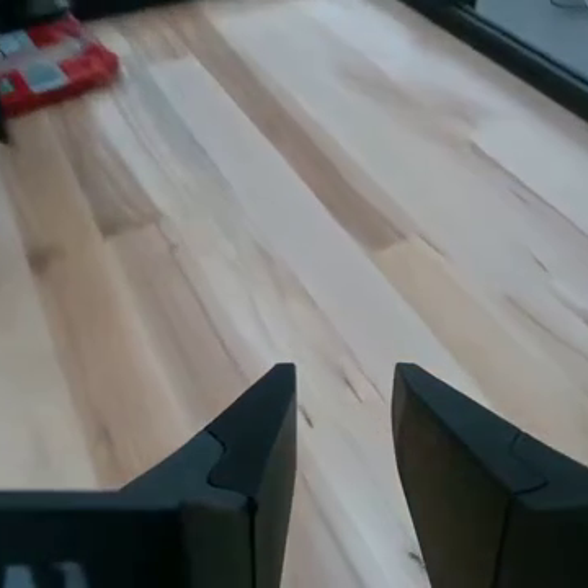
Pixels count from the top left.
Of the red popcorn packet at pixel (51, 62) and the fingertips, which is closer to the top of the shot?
the red popcorn packet at pixel (51, 62)
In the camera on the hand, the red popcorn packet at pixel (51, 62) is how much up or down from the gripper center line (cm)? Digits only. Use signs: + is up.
+8
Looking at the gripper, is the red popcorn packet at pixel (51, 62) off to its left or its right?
left
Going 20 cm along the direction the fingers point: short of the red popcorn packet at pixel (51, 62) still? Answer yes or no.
yes
